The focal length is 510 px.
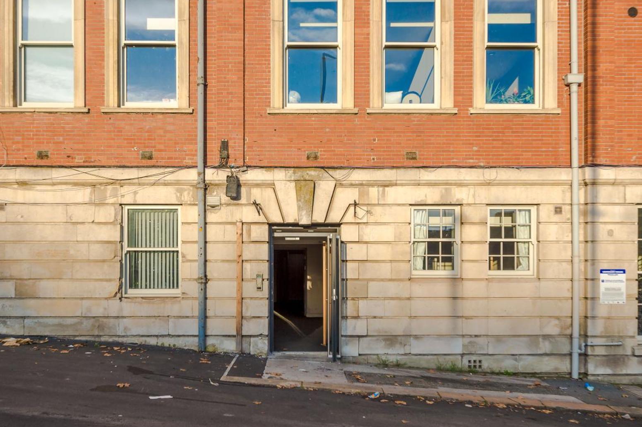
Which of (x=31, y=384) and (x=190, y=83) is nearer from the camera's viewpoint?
(x=31, y=384)

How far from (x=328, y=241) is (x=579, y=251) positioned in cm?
474

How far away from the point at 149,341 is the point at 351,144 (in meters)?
5.28

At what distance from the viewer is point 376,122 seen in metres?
9.78

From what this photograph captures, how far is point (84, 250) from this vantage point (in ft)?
31.3

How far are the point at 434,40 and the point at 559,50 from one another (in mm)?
2412

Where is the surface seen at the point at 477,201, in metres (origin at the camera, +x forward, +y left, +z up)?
(9.88, -2.98, 0.23)

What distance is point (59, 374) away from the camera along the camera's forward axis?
7851mm

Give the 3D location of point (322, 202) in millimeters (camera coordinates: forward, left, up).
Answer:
(9700, -31, 222)

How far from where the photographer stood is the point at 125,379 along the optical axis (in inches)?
309

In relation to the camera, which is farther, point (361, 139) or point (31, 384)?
point (361, 139)

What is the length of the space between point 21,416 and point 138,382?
1.71 meters

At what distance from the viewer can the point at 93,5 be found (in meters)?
9.46

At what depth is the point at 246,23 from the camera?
9.62 metres

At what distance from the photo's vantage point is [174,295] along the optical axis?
971 cm

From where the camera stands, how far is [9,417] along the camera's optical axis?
20.7ft

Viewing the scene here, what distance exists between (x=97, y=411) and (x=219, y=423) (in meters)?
1.61

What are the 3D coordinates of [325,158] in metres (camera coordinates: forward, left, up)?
(9.72, -0.09, 1.06)

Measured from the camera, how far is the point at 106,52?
374 inches

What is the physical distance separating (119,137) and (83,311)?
10.9ft
